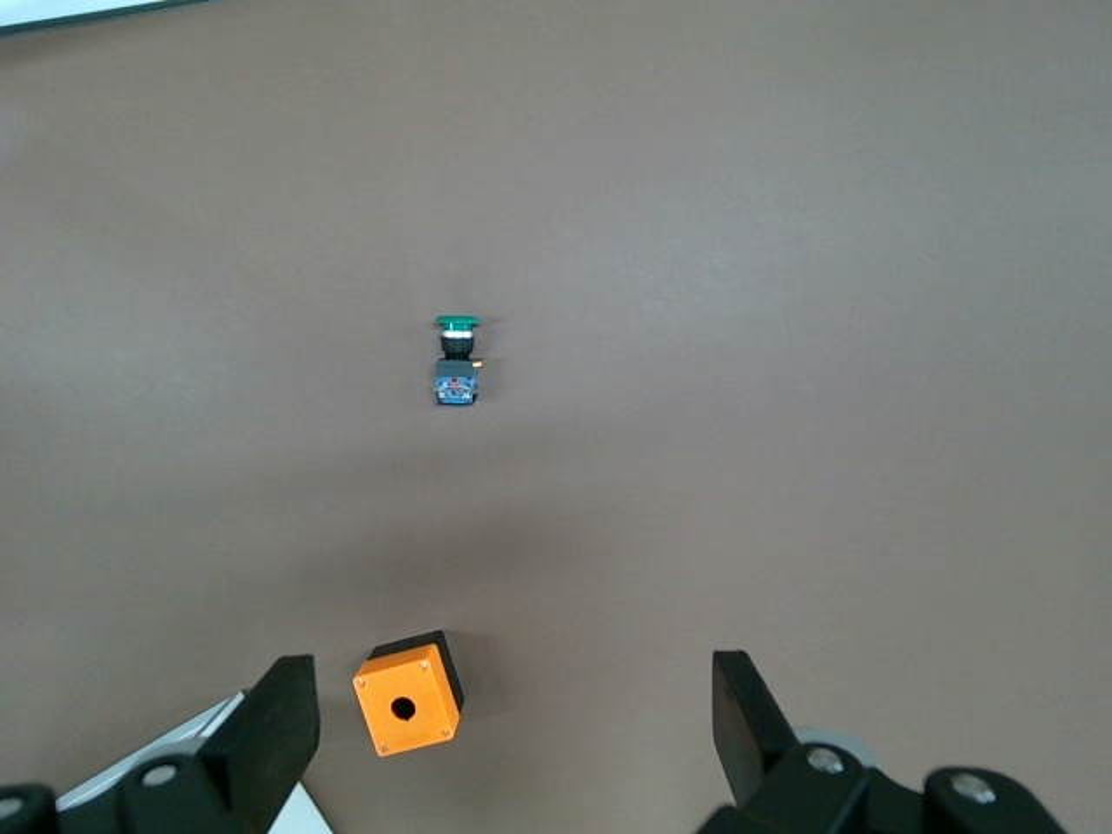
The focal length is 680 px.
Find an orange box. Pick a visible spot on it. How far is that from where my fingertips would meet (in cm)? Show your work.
Where the fingertips would meet: pixel (515, 664), depth ≈ 16.4 cm
Orange box: pixel (407, 685), depth ≈ 59.2 cm
Forward = object depth - fingertip depth = 59.2 - 16.4 = 42.8 cm
Right of the fingertips ≈ -12.4 cm
Down from the fingertips ≈ 17.5 cm
Straight-line distance = sqrt(forward^2 + right^2 + down^2) = sqrt(42.8^2 + (-12.4)^2 + 17.5^2) = 47.9 cm
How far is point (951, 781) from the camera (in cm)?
9.9
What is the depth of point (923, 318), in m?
0.60
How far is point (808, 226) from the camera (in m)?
0.60
